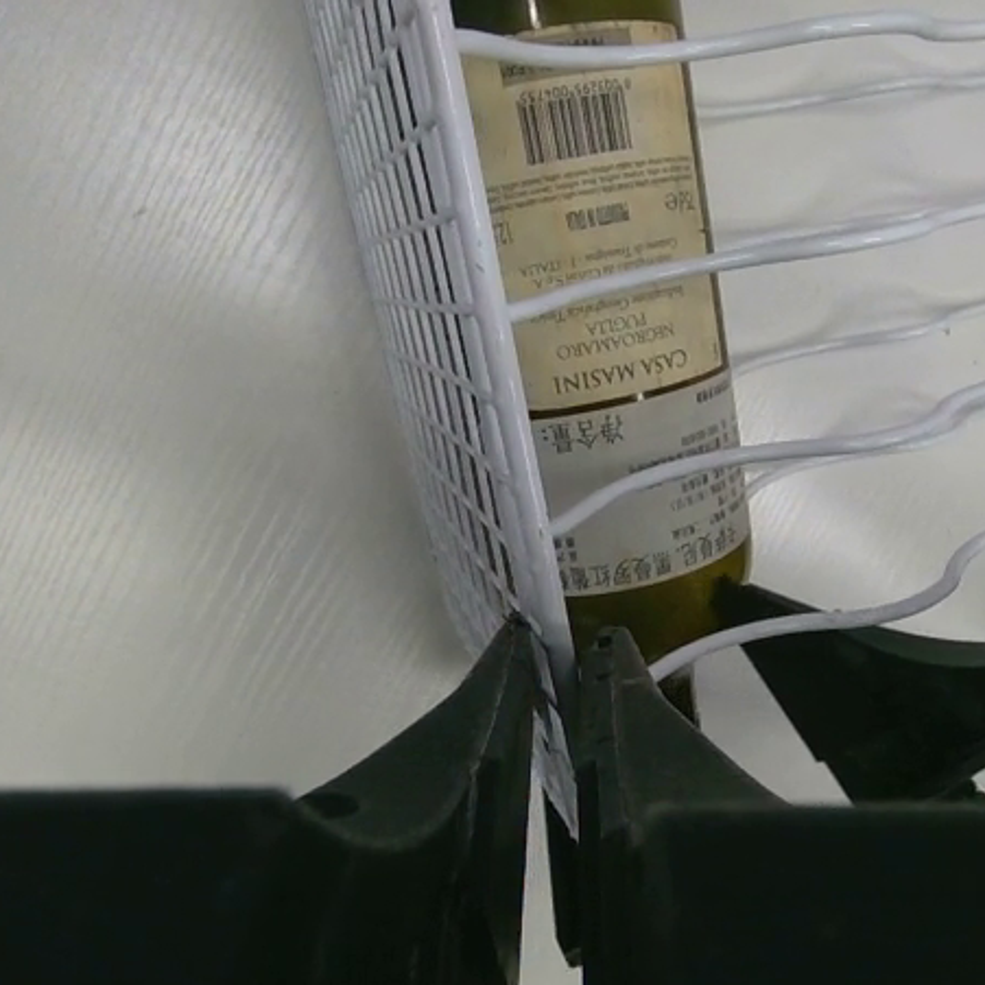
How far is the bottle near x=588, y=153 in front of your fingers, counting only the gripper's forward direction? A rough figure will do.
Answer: About 4 inches.
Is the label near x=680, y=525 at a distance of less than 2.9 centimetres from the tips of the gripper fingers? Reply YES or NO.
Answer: NO.
